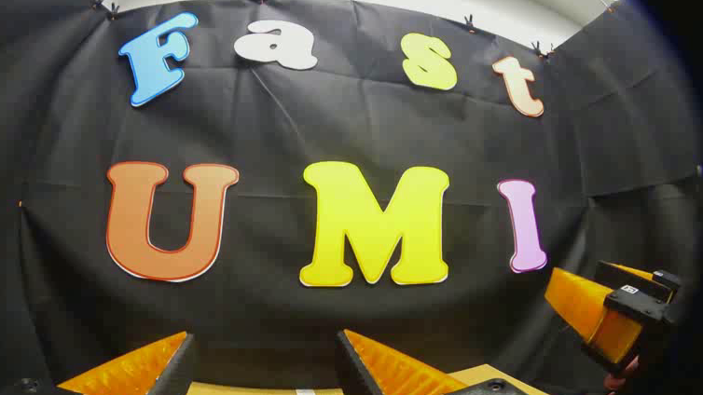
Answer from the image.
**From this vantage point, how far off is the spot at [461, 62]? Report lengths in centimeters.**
Roughly 85.2 cm.

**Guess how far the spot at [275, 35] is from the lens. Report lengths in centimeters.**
70.3 cm, roughly.

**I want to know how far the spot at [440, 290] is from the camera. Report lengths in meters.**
Maybe 0.663 m.

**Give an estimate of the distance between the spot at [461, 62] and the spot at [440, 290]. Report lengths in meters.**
Close to 0.778 m.

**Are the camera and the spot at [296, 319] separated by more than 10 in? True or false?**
true

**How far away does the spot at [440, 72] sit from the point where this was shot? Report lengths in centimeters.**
83.3 cm or so.

